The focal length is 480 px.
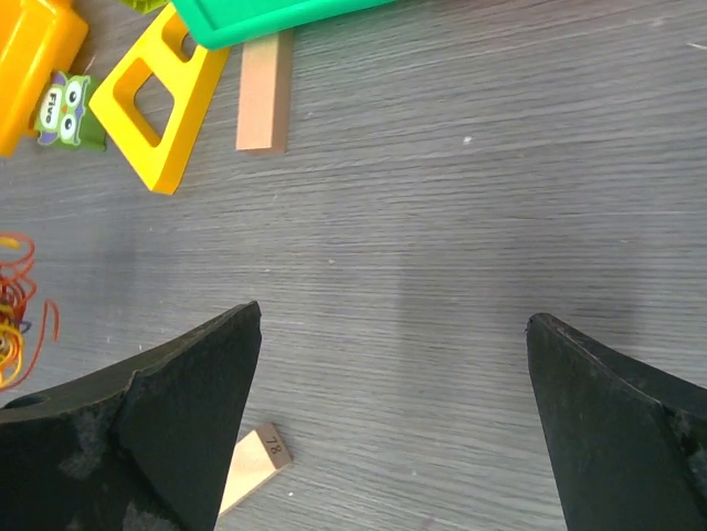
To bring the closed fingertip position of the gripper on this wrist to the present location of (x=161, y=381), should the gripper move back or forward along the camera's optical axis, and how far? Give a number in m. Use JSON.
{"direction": "back", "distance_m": 0.054}

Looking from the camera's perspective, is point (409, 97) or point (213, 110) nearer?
point (409, 97)

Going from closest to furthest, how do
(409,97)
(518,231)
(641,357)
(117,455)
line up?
(117,455)
(641,357)
(518,231)
(409,97)

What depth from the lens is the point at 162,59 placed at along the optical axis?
306mm

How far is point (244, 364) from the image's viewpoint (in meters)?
0.141

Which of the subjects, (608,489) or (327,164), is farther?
(327,164)

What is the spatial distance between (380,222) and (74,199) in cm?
26.3

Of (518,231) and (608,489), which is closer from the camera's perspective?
(608,489)

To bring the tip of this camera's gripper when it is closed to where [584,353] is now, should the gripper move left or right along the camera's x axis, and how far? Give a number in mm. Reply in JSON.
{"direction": "right", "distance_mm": 39}

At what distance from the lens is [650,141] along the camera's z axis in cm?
17.6

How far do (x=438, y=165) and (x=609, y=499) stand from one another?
6.47 inches

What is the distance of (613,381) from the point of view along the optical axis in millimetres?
86

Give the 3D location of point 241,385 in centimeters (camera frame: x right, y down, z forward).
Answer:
(-3.1, 3.4, 13.8)

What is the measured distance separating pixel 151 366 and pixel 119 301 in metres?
0.273

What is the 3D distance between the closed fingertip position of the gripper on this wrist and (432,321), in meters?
0.077

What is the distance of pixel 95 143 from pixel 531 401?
33.3 cm

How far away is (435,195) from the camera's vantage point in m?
0.223

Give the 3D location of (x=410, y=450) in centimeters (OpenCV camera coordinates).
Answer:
(2.7, 8.8, 22.4)

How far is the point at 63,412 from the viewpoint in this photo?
0.072 m

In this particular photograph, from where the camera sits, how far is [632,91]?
0.180m

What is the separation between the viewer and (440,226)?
0.221m

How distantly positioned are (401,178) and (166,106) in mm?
184

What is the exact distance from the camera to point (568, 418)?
0.357 feet

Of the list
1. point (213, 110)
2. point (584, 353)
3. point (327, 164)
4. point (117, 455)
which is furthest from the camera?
point (213, 110)

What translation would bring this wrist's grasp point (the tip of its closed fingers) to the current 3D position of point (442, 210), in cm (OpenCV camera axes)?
(3.0, -4.3, 7.2)

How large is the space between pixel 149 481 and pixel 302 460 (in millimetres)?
179

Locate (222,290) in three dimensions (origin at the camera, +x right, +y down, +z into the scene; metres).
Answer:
(-0.077, 0.015, 0.293)
